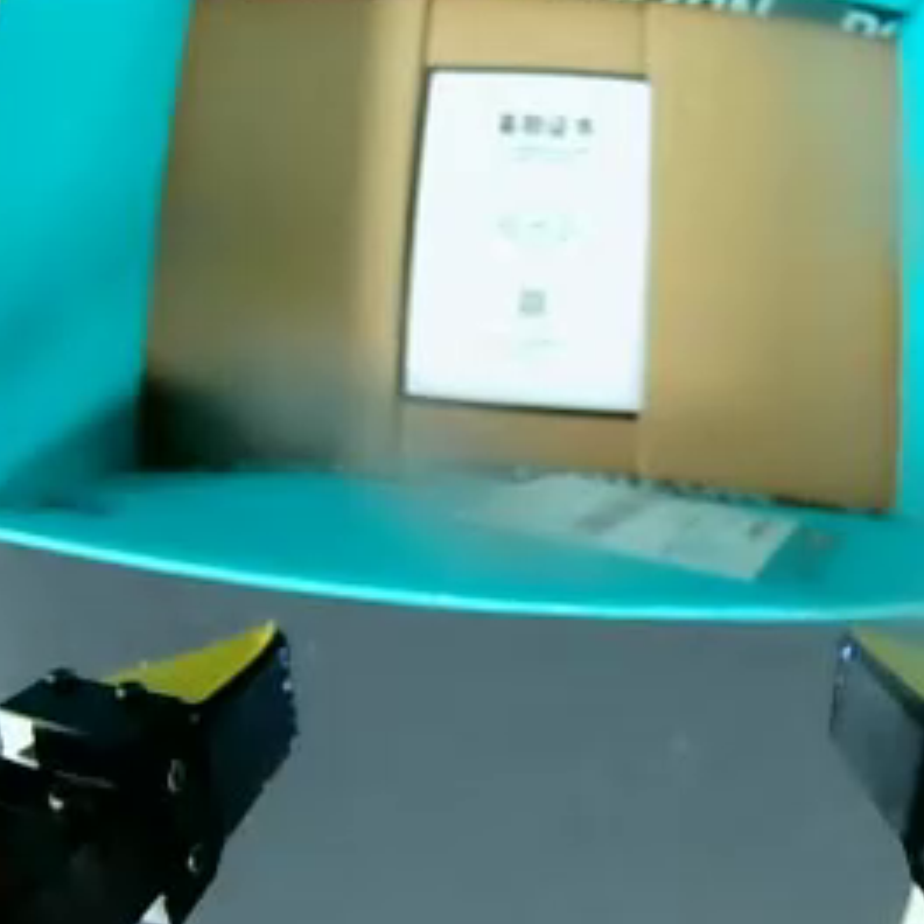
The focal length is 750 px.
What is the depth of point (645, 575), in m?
0.215
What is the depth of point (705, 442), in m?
0.344
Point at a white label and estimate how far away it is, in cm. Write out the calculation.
Pixel: (530, 243)
Endpoints: (411, 237), (649, 246)
Apparent size = sqrt((649 - 411)^2 + (246 - 237)^2) = 238 px
Actual size ≈ 11.3 cm
Depth = focal length * actual size / apparent size = 750 * 11.3 / 238 = 35.6 cm
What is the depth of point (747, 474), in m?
0.344
